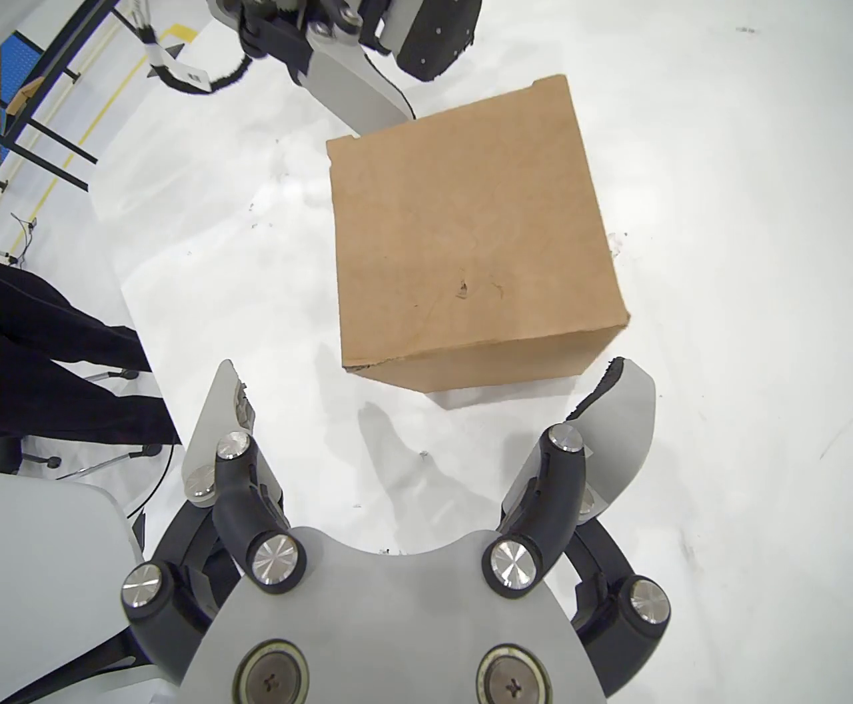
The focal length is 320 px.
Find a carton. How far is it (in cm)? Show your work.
Position in the image: (466, 253)
Opposite edges: (338, 286), (601, 215)
Span in pixels = sqrt((601 - 338)^2 + (286 - 215)^2) = 272 px
True span ≈ 7.8 cm
Depth = focal length * true span / span in pixels = 320 * 7.8 / 272 = 9.2 cm
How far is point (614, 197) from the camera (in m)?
0.164
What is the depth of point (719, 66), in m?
0.156
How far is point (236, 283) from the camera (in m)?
0.258
